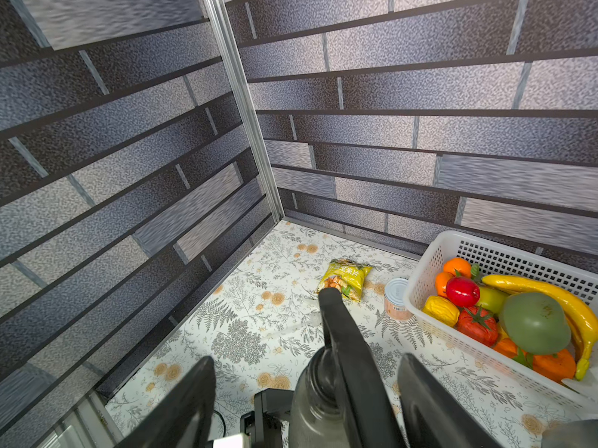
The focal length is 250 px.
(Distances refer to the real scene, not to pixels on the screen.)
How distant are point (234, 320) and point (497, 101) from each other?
0.760 metres

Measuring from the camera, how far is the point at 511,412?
0.438 meters

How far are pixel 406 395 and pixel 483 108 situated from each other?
0.574 meters

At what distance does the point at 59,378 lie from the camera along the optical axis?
0.566 m

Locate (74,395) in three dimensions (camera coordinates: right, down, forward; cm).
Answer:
(-52.8, 37.7, 59.7)

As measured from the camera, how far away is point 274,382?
0.560 metres

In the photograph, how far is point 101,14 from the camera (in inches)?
19.51

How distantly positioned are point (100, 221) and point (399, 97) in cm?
71.2

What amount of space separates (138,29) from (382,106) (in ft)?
1.828

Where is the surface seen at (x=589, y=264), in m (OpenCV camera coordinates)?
(0.623, 0.082, 0.522)

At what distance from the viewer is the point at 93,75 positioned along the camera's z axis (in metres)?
0.505

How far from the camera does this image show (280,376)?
56.6cm

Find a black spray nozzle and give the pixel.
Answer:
[346, 350]

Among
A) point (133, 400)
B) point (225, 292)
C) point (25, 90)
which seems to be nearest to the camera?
point (25, 90)

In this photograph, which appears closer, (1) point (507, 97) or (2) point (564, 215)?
(1) point (507, 97)

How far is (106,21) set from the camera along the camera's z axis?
504mm

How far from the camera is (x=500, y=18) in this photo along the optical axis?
0.406 m

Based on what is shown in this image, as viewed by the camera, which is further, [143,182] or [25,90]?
[143,182]
